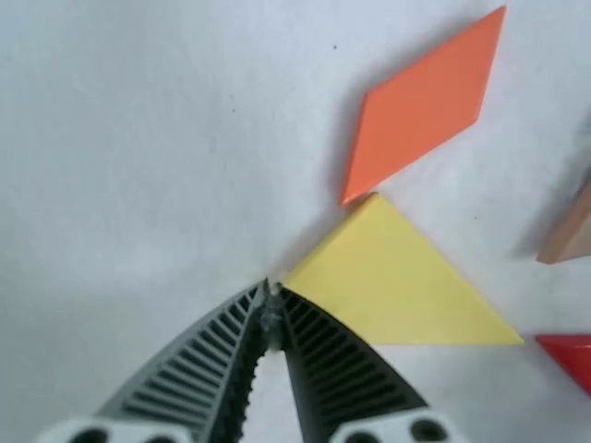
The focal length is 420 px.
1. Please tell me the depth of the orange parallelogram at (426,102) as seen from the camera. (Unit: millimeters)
124 millimeters
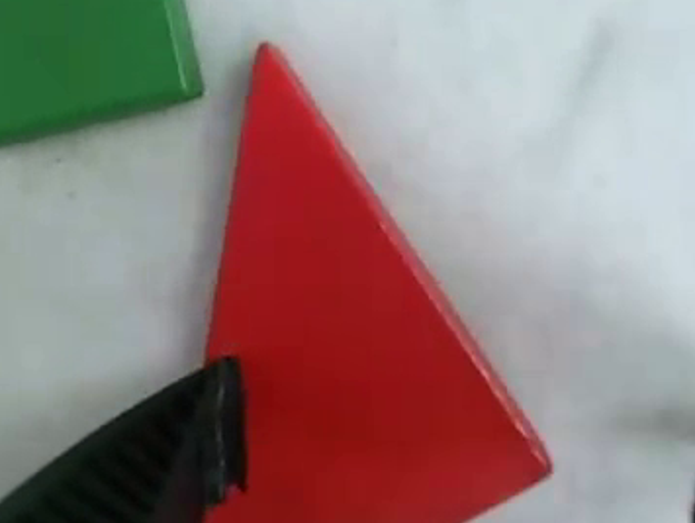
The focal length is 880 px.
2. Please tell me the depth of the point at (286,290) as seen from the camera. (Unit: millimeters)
139 millimeters
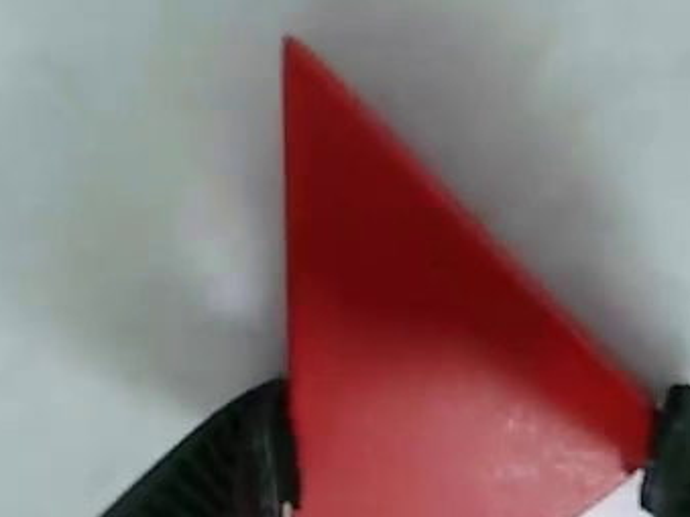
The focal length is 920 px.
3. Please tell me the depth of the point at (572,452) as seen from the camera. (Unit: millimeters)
121 millimeters
